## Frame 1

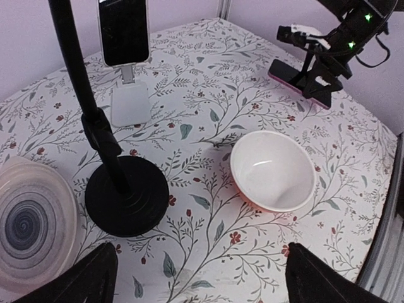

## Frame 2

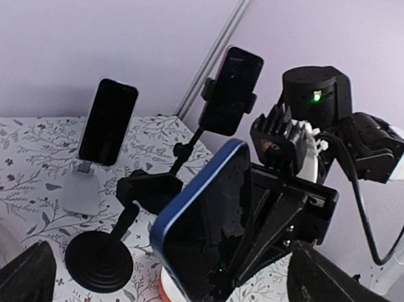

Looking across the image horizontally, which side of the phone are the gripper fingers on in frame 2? right
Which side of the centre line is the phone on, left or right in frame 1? left
